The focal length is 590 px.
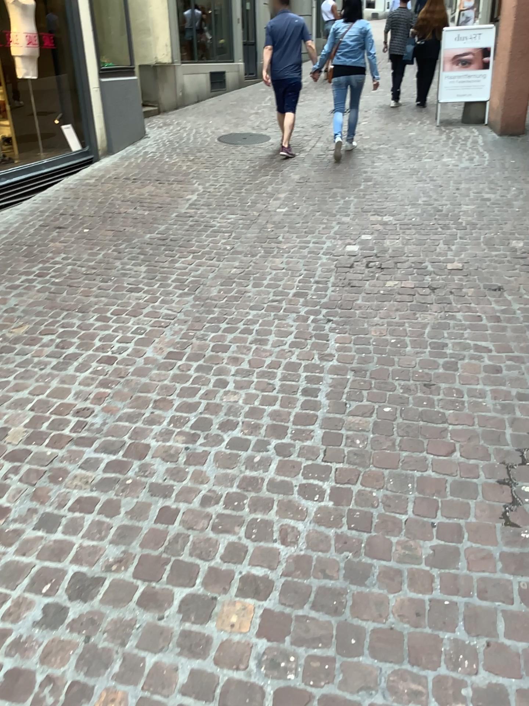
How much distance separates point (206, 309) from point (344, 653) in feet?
7.39

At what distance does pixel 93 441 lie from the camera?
245cm

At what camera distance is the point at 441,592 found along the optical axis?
1727mm

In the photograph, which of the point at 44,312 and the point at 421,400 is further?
the point at 44,312

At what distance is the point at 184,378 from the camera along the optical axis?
2.84 meters

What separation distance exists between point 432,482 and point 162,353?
5.06 ft

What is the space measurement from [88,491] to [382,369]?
1452 millimetres

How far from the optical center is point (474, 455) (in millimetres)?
2252

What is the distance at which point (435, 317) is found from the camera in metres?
3.27

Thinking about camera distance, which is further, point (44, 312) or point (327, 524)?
point (44, 312)

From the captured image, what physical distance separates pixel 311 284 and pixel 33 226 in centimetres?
267

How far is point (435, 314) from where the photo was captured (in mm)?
3293

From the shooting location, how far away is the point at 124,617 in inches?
67.2

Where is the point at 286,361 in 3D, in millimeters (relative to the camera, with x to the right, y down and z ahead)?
(116, 80, 2930)

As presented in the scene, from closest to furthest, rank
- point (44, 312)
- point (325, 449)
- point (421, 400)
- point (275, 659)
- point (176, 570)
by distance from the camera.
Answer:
point (275, 659) < point (176, 570) < point (325, 449) < point (421, 400) < point (44, 312)

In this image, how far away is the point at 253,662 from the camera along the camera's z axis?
1.58m

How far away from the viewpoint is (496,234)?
4348 mm

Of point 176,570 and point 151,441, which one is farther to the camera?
point 151,441

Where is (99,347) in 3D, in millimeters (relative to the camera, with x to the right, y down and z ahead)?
(-877, 12, 3127)

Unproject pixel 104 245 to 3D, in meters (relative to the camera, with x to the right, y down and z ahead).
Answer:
(-1.22, -0.77, 4.50)

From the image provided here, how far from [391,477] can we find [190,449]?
2.62 ft

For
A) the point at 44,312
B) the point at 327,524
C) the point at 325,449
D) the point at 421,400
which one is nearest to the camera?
the point at 327,524

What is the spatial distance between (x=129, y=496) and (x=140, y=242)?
278 cm
